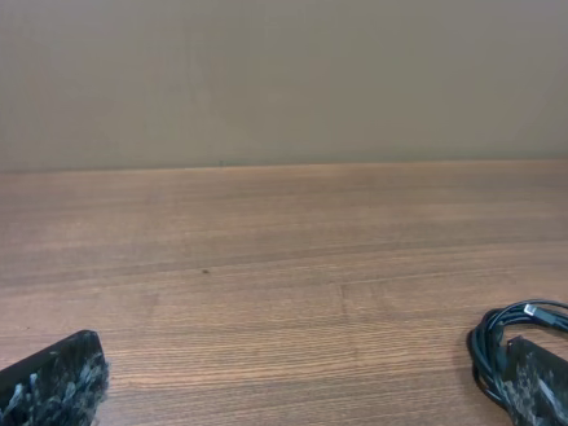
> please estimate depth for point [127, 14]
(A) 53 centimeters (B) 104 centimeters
A
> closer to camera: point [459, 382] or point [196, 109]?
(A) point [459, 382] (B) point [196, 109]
A
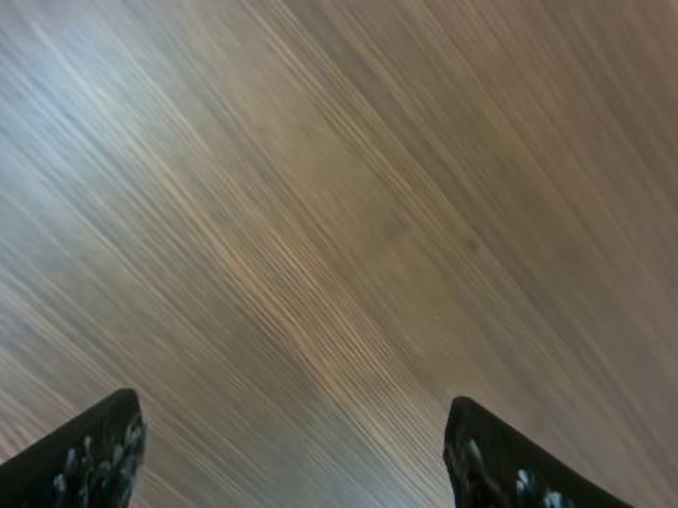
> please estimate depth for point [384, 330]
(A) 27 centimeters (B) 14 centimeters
A
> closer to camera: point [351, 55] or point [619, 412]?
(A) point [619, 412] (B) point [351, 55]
B
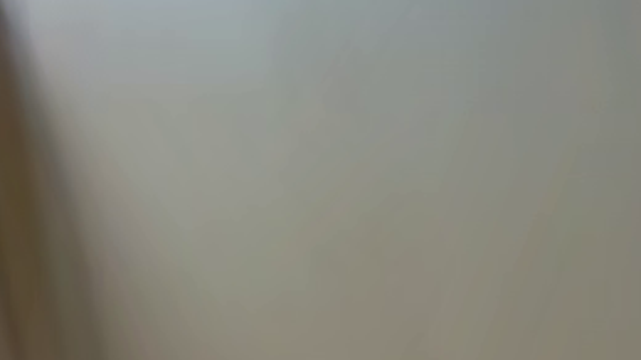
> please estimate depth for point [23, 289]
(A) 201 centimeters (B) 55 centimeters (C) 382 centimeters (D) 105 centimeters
D
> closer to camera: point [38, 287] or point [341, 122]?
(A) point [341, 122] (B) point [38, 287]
A
